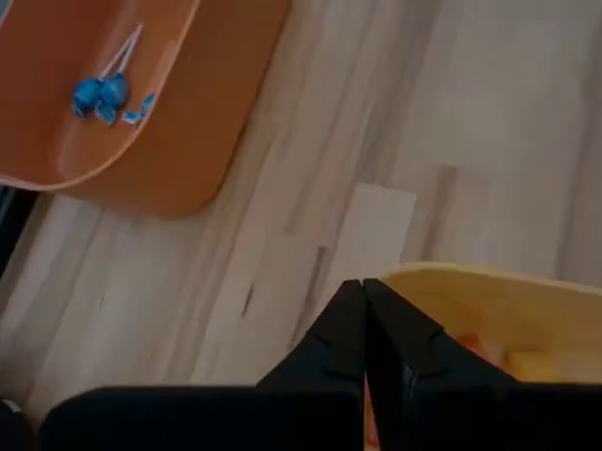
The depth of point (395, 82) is 30 cm.
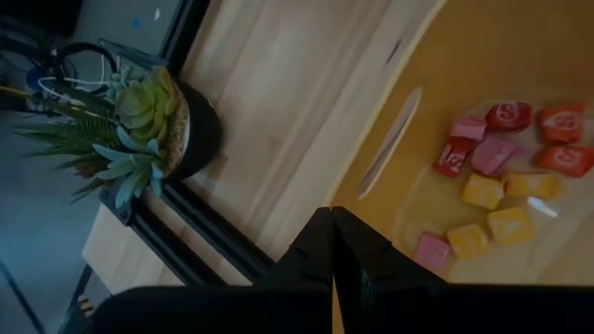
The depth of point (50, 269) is 194 cm.
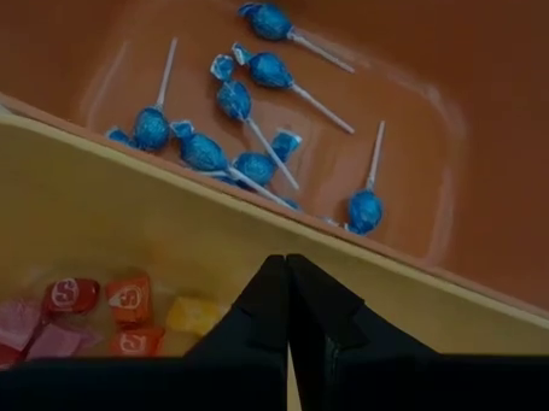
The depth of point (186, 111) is 24 cm.
